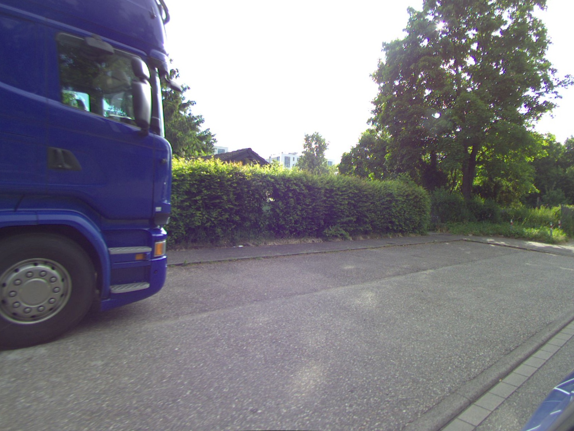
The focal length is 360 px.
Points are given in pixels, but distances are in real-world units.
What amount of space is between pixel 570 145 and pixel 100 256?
239 ft

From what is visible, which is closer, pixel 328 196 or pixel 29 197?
pixel 29 197

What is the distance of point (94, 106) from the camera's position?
11.3ft

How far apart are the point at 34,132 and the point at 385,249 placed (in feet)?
31.8

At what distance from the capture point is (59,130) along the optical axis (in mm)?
3282

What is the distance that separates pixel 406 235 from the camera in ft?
50.6

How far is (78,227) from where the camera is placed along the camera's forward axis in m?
3.40

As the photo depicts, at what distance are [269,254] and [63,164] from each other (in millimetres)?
5696

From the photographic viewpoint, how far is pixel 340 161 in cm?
2887

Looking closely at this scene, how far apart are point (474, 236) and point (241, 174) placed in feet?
39.9

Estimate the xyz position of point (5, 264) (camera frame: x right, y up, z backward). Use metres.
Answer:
(-2.43, -0.41, -3.03)

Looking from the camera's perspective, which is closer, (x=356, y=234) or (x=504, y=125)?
(x=356, y=234)

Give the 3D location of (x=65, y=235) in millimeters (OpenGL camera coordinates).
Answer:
(-2212, -192, -3515)

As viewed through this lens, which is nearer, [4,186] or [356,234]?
[4,186]

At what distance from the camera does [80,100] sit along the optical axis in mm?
3384

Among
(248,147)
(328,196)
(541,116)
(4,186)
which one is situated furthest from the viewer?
(541,116)

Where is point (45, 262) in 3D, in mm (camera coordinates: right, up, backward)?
(-2275, -427, -3305)

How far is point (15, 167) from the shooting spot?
122 inches

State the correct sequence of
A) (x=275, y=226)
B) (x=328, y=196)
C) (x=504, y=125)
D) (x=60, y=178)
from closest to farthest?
(x=60, y=178) < (x=275, y=226) < (x=328, y=196) < (x=504, y=125)

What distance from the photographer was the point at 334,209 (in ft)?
40.7

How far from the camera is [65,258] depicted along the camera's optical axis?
11.1 ft

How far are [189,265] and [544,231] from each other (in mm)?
17753

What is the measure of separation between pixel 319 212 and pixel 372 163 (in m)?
16.7
